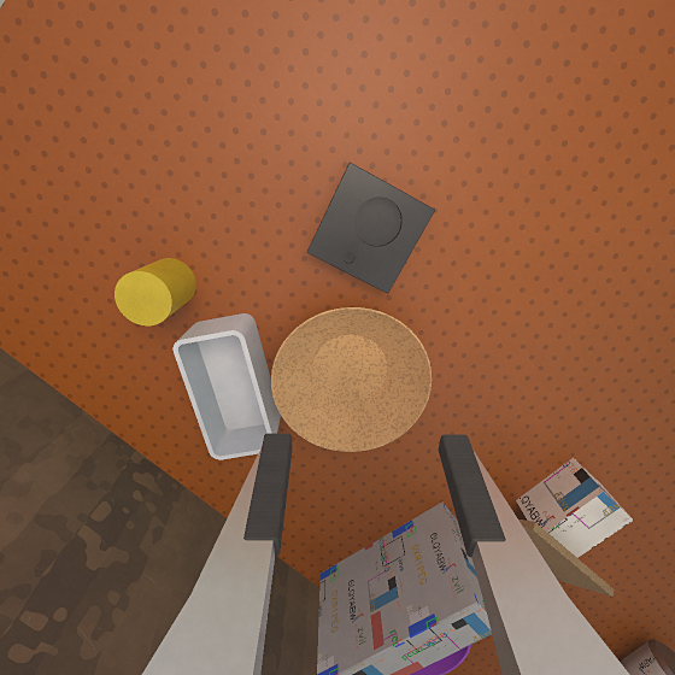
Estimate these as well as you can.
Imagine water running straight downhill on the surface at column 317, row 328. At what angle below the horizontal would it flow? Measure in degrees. about 43°
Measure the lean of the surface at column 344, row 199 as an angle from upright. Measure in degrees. about 90°
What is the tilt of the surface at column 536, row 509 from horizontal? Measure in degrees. about 90°
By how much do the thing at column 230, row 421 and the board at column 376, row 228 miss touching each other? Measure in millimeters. about 67 millimetres
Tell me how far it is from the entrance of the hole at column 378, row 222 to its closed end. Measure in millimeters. about 5 millimetres
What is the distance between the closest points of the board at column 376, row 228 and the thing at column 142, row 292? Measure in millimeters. about 87 millimetres
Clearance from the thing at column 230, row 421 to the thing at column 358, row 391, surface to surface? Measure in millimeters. about 6 millimetres
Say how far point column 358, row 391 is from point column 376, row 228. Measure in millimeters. about 130 millimetres
